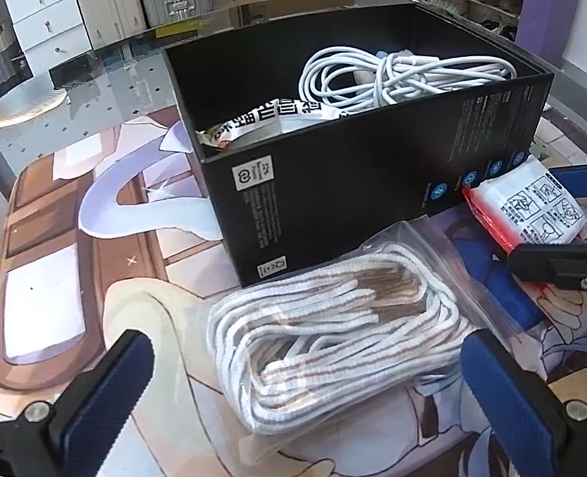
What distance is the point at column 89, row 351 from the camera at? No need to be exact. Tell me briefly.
About 15cm.

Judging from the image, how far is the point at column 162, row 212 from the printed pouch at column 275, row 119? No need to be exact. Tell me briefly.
About 9cm apart.

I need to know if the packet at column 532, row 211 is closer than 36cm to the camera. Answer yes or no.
Yes

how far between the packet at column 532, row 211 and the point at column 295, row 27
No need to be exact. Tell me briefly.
Roughly 17cm.

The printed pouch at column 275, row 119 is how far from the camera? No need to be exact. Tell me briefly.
15cm from the camera.

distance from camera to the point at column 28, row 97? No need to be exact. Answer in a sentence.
The depth is 39cm.

